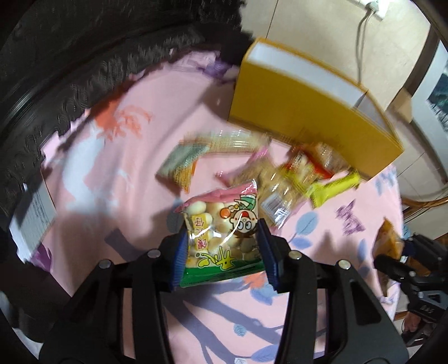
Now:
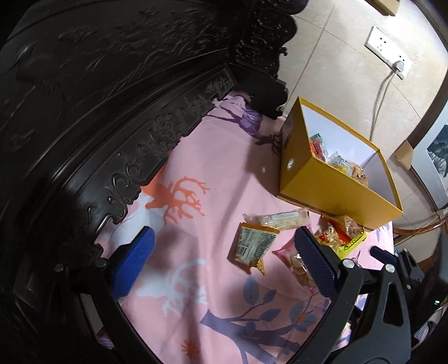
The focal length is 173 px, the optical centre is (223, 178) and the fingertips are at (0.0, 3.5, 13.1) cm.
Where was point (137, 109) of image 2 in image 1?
[91, 55]
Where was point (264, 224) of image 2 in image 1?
[200, 139]
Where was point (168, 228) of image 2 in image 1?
[105, 147]
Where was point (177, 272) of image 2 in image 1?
[97, 184]
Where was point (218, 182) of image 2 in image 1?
[165, 112]
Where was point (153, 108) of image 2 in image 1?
[107, 54]
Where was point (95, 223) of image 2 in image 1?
[43, 135]
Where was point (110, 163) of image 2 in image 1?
[64, 92]
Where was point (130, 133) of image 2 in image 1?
[83, 72]
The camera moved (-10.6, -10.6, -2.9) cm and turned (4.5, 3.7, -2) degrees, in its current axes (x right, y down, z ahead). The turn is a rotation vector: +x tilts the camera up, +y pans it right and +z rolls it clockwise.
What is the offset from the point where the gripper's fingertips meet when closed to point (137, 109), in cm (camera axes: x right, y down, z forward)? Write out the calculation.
Match in image 1: (91, 55)
Lens distortion: too large to triangulate
Depth by eye ≈ 18.9 cm
Right of the camera ≈ -11.0 cm
Down from the camera ≈ -8.8 cm
From the fingertips = (right, down, depth) − fingertips = (-11.0, -8.8, 18.9) − (0.0, 3.5, 13.1) = (-11.0, -12.3, 5.8) cm
Between the fingers? no
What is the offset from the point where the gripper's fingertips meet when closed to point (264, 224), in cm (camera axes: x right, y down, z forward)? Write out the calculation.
Match in image 1: (200, 139)
Lens distortion: small
With the camera's turn undone = (200, 139) rotated by (-4.5, -3.7, 2) degrees = (190, 152)
Disparity in x = 190 − 264 = -74 px
Pixels from centre = 190 − 223 = -33 px
Depth = (focal length × move right − pixels from centre × move ahead) ÷ disparity = (173 × (-10.6) − (-33) × (-2.9)) ÷ (-74) = (-1833.8 − 95.7) ÷ (-74) = -1929.5 ÷ (-74) = 26.1 cm
Right of the camera ≈ 6.4 cm
Down from the camera ≈ 7.4 cm
From the fingertips = (right, down, depth) − fingertips = (6.4, 7.4, 26.1) − (0.0, 3.5, 13.1) = (6.4, 3.9, 13.0) cm
Between the fingers? no
